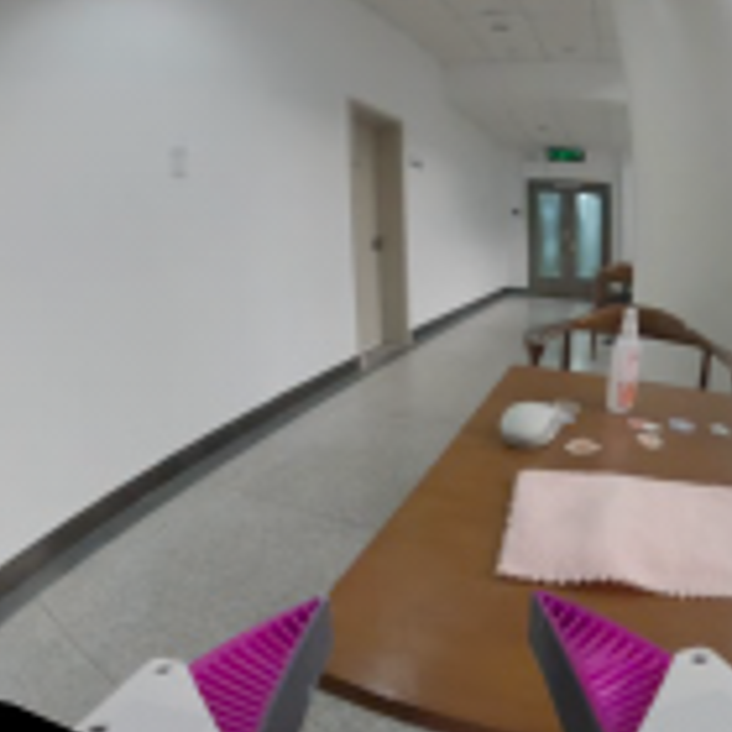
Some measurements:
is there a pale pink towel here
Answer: Yes.
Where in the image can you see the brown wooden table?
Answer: <462, 624>
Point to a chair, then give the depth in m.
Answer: <666, 326>, 1.11 metres
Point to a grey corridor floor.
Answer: <201, 494>
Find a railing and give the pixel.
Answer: Can't see any railing.
